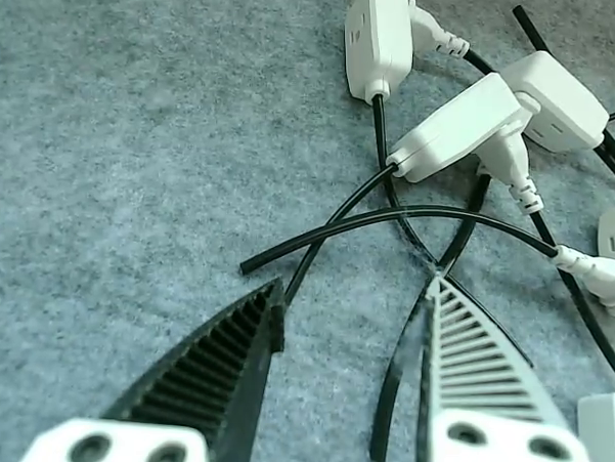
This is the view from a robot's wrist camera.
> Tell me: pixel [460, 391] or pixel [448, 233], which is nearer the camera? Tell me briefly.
The nearer one is pixel [460, 391].
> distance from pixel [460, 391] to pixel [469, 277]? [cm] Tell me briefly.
My estimate is 11.8 cm.
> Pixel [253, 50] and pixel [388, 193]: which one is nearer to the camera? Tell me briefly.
Pixel [388, 193] sits closer.
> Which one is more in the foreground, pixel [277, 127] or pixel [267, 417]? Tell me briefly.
Pixel [267, 417] is nearer.
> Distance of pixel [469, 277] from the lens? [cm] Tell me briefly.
Somewhere near 20.5 cm.
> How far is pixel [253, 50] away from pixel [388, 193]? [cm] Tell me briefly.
About 10.8 cm.
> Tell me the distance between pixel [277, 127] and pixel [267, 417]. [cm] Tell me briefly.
Roughly 13.1 cm in a straight line.
